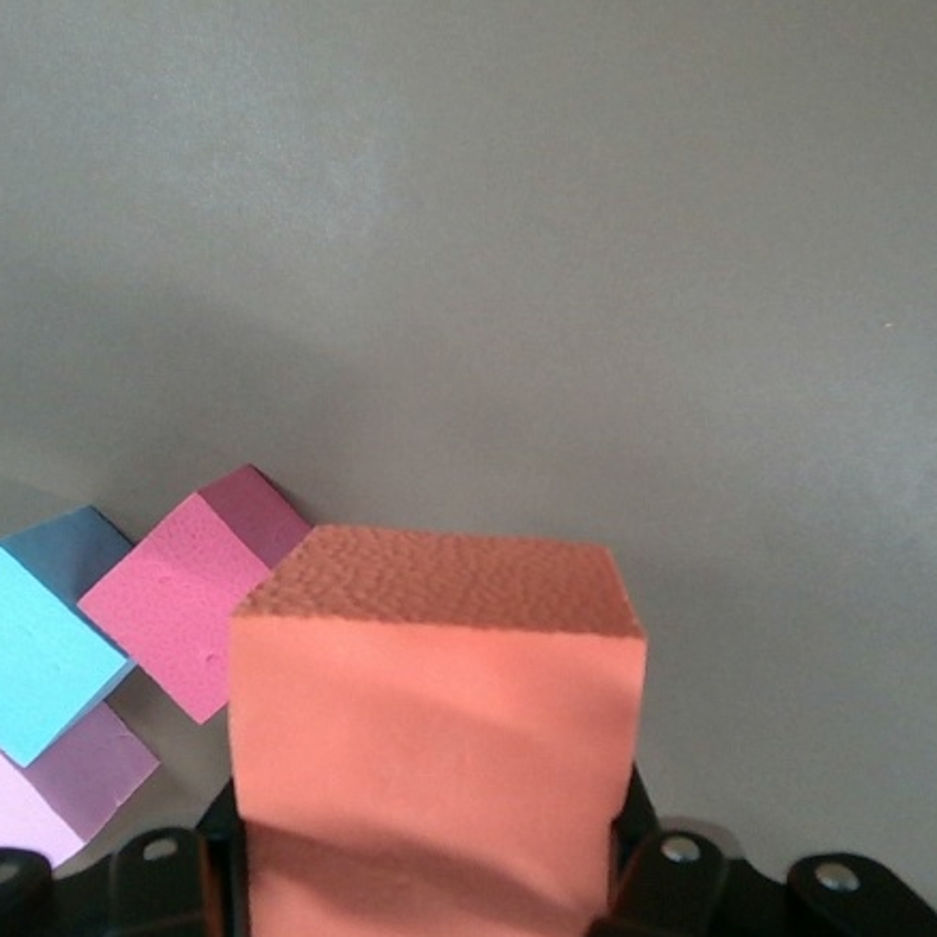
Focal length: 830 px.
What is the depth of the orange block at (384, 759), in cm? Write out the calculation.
Physical span ≈ 5.7 cm
Endpoints: (234, 759), (631, 759)
Span in pixels = 631 - 234 = 397 px
Depth = focal length · physical span / span in pixels = 830 · 5.7 / 397 = 11.9 cm
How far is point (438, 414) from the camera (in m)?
0.324
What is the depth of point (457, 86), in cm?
29.9
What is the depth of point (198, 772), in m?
0.358
